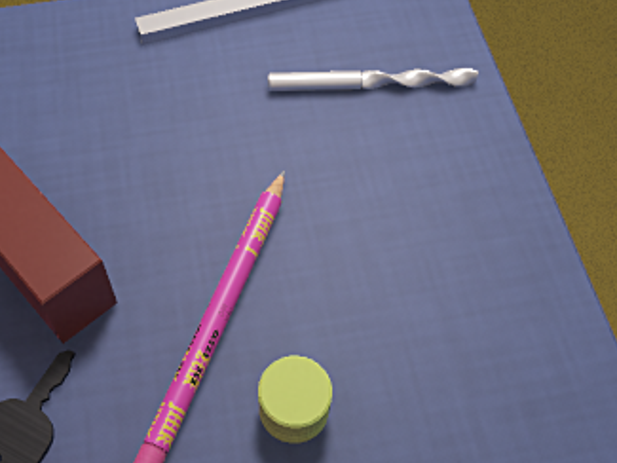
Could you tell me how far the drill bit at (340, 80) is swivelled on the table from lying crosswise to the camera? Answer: 3°
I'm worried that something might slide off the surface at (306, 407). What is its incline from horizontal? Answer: 0°
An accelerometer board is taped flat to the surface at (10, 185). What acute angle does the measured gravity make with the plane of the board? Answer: 90°
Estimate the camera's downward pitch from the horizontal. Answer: 60°
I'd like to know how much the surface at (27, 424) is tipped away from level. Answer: 0°
